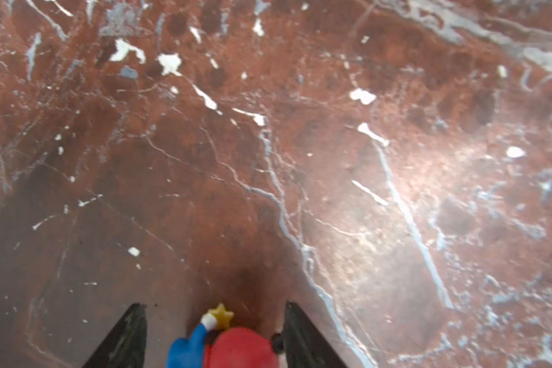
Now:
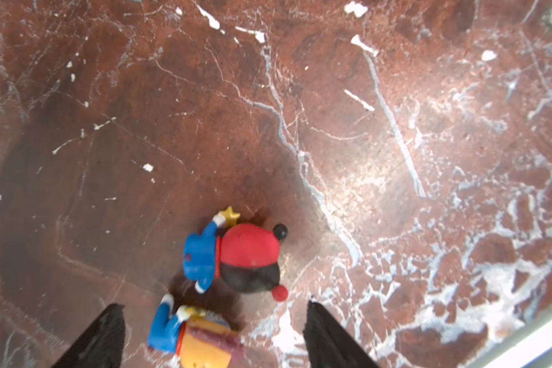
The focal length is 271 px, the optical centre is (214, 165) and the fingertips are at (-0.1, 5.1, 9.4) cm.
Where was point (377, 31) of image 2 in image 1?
[387, 120]
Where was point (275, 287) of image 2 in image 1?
out of view
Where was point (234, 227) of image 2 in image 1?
[226, 333]
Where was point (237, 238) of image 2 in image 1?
[228, 353]
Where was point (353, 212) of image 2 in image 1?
[367, 320]
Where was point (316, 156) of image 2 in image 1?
[322, 251]
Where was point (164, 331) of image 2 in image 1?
out of view
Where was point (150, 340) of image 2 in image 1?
out of view
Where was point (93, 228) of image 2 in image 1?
[69, 315]
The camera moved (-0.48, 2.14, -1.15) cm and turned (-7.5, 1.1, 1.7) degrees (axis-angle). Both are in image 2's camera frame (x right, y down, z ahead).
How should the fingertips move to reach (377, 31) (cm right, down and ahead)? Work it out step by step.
In image 1: (387, 120)
Lens distortion: small, but non-square pixels can throw off triangulation
Depth ≈ 11.5 cm
Right of the camera ≈ 6.9 cm
Down from the camera ≈ -5.3 cm
From the fingertips = (right, down, depth) - fingertips = (6.9, -5.3, 11.5) - (-0.1, 5.1, 9.4) = (7.0, -10.4, 2.1) cm
Between the fingers? no
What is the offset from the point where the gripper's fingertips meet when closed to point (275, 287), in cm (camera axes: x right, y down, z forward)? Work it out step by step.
In image 1: out of view, so can't triangulate
Depth ≈ 12.2 cm
Right of the camera ≈ 2.8 cm
Down from the camera ≈ 5.1 cm
From the fingertips = (right, down, depth) - fingertips = (2.8, 5.1, 12.2) - (-0.1, 5.1, 9.4) = (2.9, 0.0, 2.8) cm
Between the fingers? no
